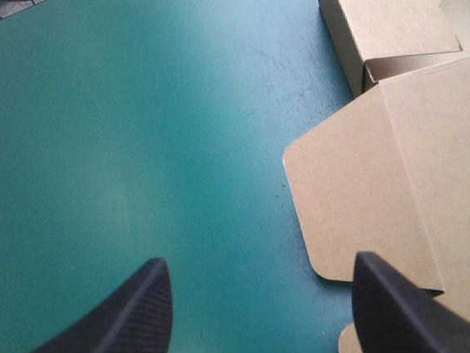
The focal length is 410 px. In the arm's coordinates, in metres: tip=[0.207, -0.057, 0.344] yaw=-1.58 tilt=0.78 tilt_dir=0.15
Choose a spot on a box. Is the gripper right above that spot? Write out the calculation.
Box: pixel (384, 39)
Where the gripper would land: (308, 330)
Gap right in the picture ≈ 0.086 m
Gap up in the picture ≈ 0.230 m
Picture right, in the arm's axes = (cos(yaw), sin(yaw)) = (cos(-1.58), sin(-1.58)) = (-0.009, -1.000)
Picture up, in the arm's axes = (-sin(yaw), cos(yaw)) = (1.000, -0.009)
Move = gap right × picture right + gap up × picture up = 0.086 × (-0.009, -1.000) + 0.230 × (1.000, -0.009) = (0.229, -0.088) m
Target = tip + move = (0.207, -0.057) + (0.229, -0.088) = (0.436, -0.145) m
Length of the move = √(0.229² + (-0.088)²) = 0.245 m
Lined up (within 0.02 m)? 0.245 ≥ 0.02, so no
